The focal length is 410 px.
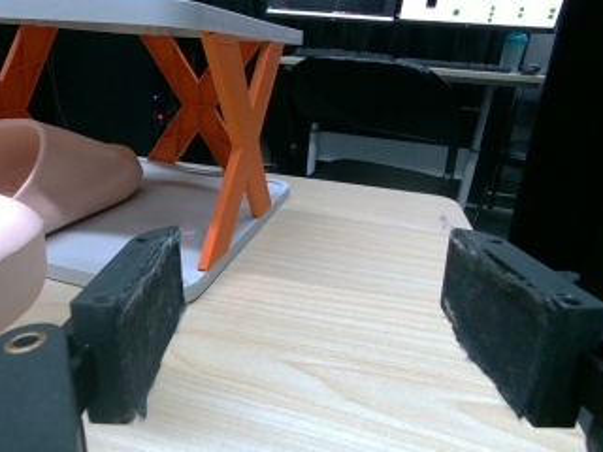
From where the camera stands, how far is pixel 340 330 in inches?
9.93

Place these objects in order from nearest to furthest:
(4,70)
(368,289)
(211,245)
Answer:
(211,245), (368,289), (4,70)

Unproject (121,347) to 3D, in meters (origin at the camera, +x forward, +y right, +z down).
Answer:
(0.066, -0.030, 0.020)

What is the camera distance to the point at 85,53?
5.120 ft

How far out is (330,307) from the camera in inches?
10.76

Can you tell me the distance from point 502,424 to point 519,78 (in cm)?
169.7

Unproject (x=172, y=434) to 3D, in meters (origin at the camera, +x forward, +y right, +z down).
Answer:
(0.174, -0.056, 0.091)

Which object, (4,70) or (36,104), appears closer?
(4,70)

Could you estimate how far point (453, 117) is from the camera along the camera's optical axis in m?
0.961

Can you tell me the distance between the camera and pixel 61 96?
162.0 cm

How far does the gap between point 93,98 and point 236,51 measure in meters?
1.656

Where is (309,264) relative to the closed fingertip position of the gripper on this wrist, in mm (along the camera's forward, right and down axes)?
(212, 4, 24)

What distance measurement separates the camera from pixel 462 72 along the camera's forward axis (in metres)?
1.647

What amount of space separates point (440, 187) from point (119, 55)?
1.305 metres

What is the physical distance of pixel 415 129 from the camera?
1023 mm

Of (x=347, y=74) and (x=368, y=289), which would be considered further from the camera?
(x=347, y=74)

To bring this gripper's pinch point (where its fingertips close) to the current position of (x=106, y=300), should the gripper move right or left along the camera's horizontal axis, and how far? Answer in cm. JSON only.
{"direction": "left", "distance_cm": 3.4}

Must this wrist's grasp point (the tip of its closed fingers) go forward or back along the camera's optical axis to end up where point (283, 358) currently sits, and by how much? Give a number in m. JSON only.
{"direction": "forward", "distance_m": 0.111}

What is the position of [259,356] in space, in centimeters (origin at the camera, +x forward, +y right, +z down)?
(22.4, -2.4, 7.2)

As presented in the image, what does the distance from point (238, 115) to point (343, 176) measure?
101.8cm

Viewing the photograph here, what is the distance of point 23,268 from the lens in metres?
0.112

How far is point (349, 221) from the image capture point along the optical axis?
1.357 feet

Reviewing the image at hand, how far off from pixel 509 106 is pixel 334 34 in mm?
940

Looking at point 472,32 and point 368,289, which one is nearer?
point 368,289

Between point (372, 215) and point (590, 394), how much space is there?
369 mm

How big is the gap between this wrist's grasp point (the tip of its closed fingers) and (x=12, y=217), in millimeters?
91

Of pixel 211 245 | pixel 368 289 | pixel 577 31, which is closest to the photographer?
pixel 211 245
